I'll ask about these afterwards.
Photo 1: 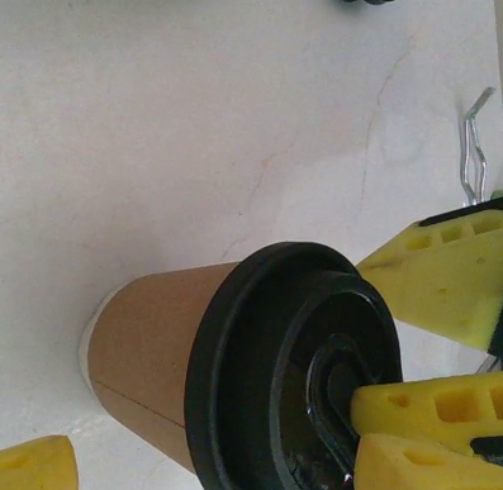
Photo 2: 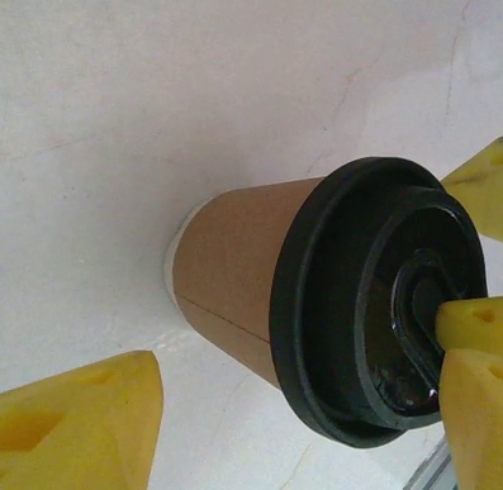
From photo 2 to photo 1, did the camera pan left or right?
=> right
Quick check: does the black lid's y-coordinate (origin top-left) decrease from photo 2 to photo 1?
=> no
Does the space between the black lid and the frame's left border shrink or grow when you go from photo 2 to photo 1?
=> shrink
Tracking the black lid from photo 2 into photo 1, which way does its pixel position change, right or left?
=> left
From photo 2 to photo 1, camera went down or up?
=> up
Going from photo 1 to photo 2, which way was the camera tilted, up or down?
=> down
